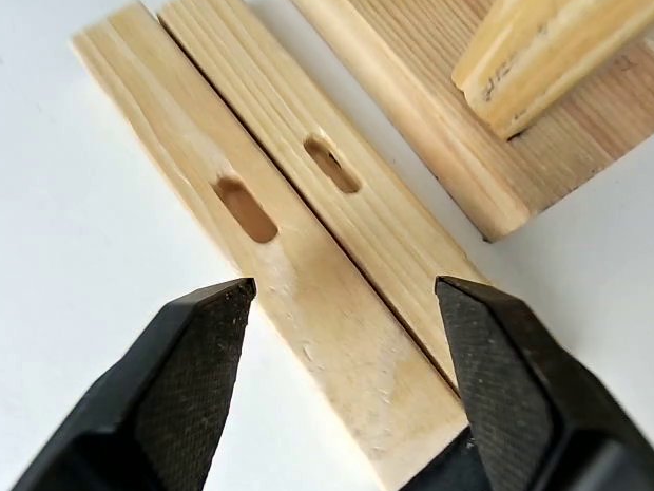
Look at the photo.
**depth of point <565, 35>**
4.0 inches.

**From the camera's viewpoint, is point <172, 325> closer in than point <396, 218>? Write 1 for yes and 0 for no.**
1

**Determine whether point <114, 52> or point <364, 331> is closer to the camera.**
Point <364, 331>.

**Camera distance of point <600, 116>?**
5.9 inches.

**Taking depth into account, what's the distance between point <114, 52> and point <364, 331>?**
6.4 inches.

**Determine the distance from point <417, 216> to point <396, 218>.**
0.4 inches.

